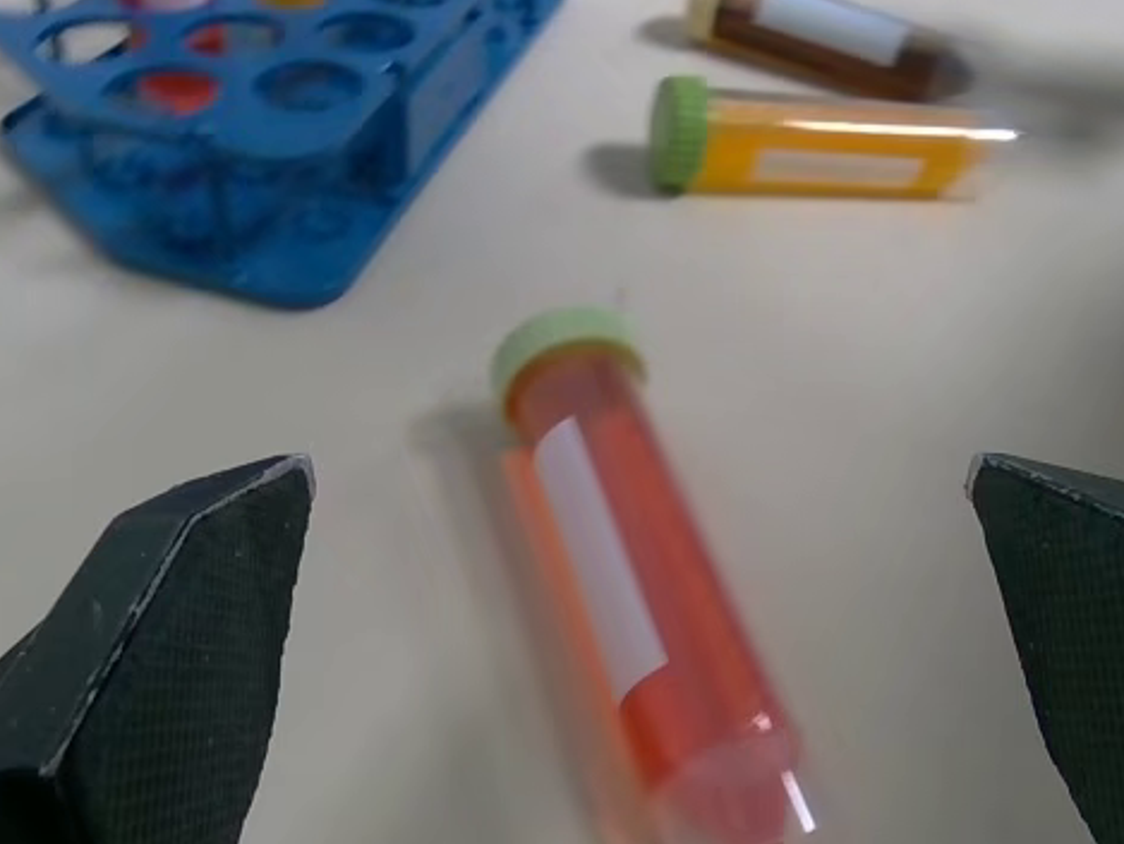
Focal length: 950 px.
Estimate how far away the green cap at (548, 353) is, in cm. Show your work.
Physical span ≈ 3.0 cm
Endpoints: (493, 367), (630, 333)
Span in pixels = √((630 - 493)² + (367 - 333)²) = 141 px
Distance = focal length · physical span / span in pixels = 950 · 3.0 / 141 = 20.2 cm
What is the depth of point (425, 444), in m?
0.212
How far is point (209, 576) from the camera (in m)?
0.075
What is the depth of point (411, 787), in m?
0.156
